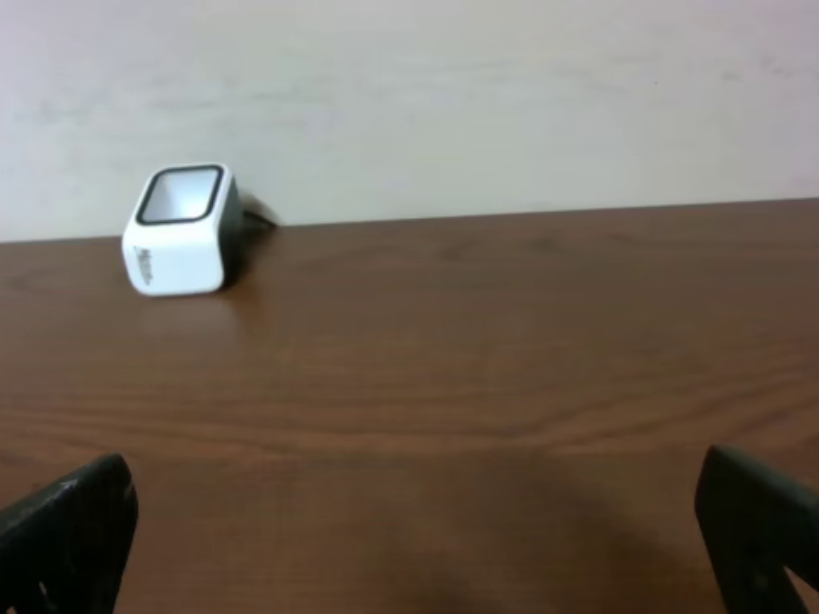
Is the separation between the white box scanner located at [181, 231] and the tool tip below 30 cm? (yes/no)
No
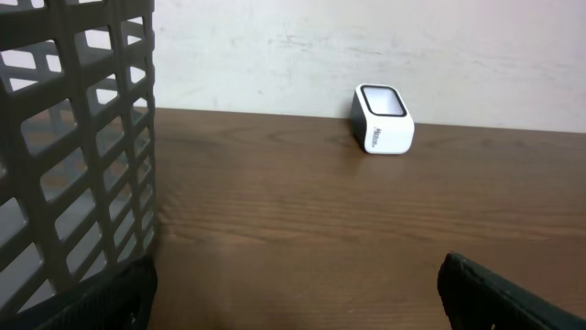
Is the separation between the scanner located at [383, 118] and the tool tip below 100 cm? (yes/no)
Yes
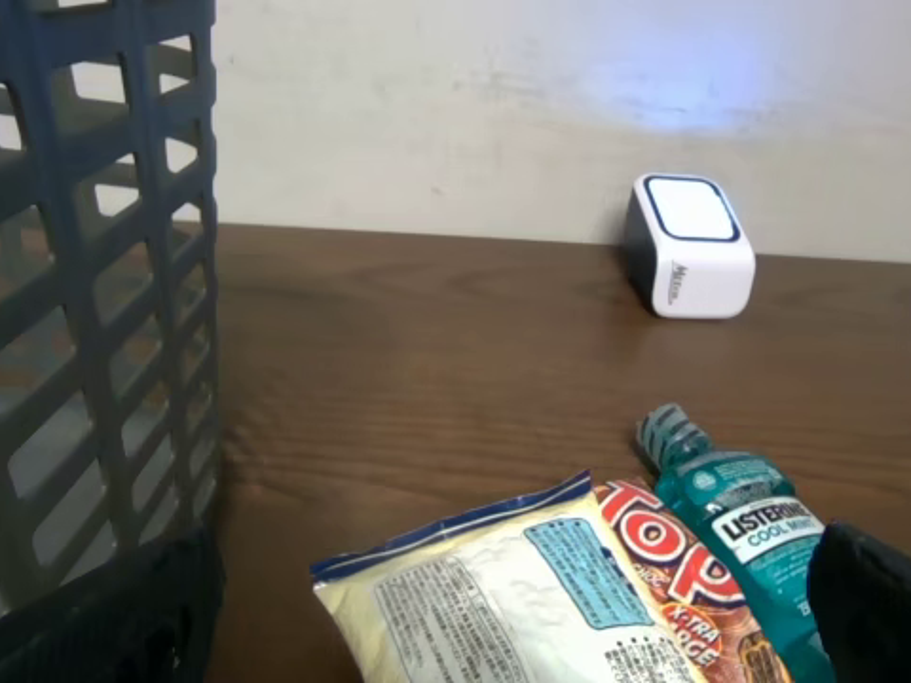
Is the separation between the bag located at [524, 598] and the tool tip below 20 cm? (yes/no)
Yes
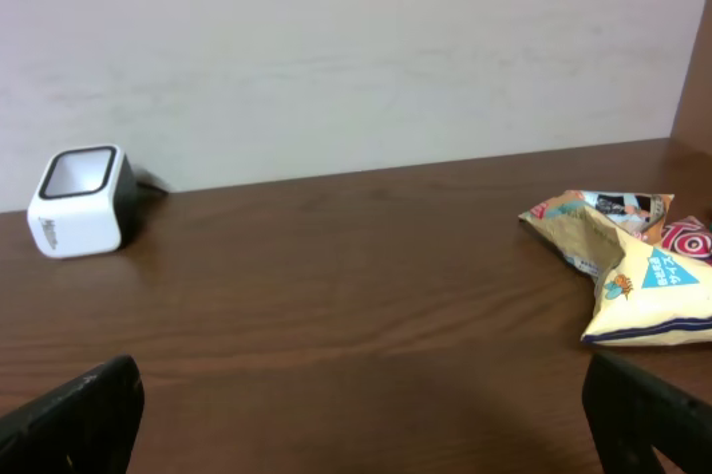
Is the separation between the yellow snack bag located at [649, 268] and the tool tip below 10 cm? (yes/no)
No
